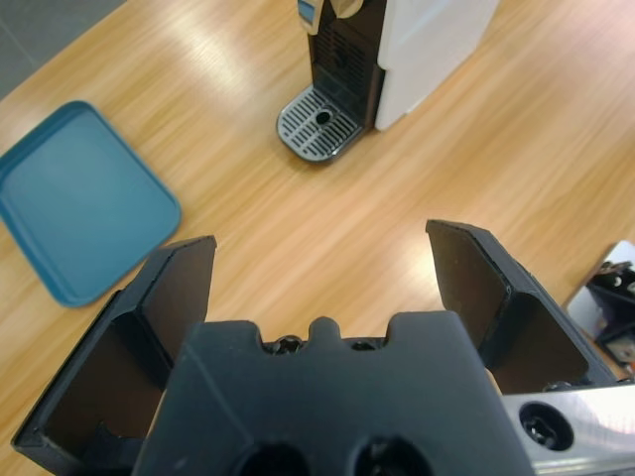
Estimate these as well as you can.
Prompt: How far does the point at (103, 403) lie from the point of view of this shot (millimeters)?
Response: Around 66 mm

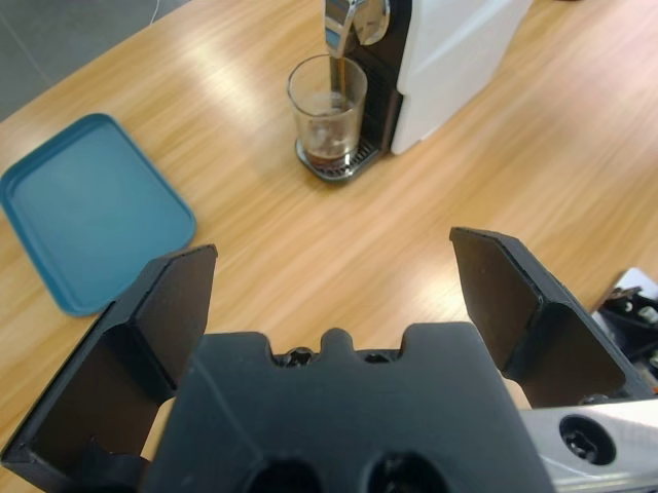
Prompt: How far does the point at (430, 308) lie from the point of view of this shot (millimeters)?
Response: Around 330 mm

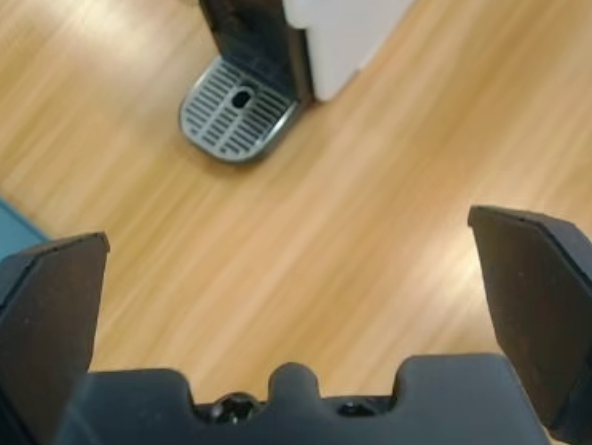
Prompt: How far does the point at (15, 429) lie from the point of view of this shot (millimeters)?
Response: Around 79 mm

